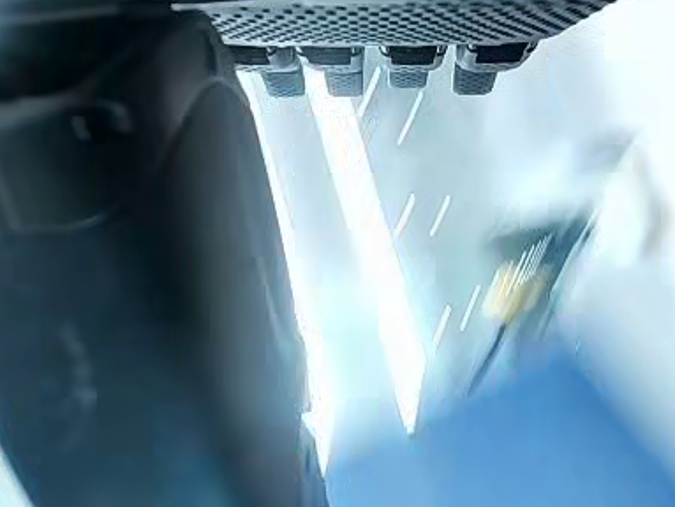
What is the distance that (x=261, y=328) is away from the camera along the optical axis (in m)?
0.07

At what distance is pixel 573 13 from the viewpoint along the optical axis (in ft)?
0.24

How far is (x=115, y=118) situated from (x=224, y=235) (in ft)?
0.06

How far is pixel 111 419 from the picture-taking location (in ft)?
0.20

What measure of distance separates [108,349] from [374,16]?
0.179 feet

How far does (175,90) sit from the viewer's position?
0.05 metres

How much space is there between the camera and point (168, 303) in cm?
5.7

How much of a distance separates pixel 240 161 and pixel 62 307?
0.082 ft

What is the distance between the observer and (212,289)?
6.1 cm

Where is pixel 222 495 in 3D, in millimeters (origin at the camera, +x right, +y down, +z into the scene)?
(-14, 29, 69)

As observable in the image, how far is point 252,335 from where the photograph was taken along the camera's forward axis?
0.227 feet

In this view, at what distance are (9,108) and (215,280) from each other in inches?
1.04

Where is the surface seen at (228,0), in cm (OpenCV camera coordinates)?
(-1.4, -3.3, 6.8)

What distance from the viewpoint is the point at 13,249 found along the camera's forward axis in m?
0.05

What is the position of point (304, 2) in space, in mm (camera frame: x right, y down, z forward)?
(-5, -33, 68)

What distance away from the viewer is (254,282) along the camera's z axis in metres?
0.07
